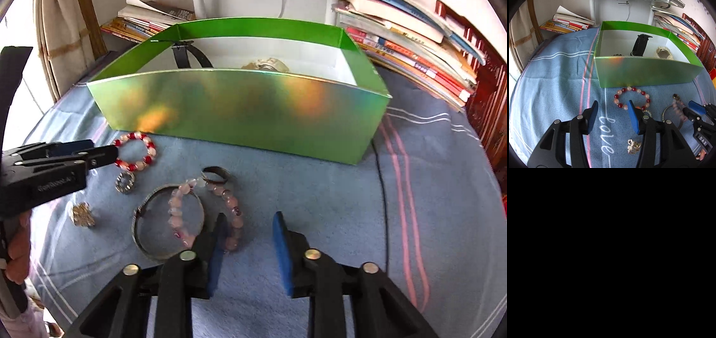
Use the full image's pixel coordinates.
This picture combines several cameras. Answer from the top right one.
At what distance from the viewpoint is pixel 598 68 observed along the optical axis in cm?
10.4

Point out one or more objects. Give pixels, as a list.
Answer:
- red-and-pink bead bracelet (631, 98)

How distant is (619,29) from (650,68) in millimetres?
202

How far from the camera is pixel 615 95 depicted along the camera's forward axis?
0.14 meters

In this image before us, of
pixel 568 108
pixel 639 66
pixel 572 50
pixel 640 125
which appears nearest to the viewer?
pixel 640 125

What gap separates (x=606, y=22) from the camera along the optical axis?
205 mm

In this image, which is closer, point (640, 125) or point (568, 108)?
point (640, 125)

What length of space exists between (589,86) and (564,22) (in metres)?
0.38

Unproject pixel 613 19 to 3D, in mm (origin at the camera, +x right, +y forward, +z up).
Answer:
(11, 407, 413)

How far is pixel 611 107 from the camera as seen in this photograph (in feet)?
0.43

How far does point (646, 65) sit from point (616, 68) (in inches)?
1.70

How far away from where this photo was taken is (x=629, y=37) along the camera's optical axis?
25.6 cm

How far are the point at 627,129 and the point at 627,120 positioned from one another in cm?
1.4

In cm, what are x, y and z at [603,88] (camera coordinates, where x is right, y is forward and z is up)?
(-1.7, 15.3, -1.2)

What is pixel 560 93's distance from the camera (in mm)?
140

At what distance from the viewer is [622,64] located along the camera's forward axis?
0.10 meters

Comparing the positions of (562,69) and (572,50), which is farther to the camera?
(572,50)

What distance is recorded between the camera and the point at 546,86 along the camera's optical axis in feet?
0.49
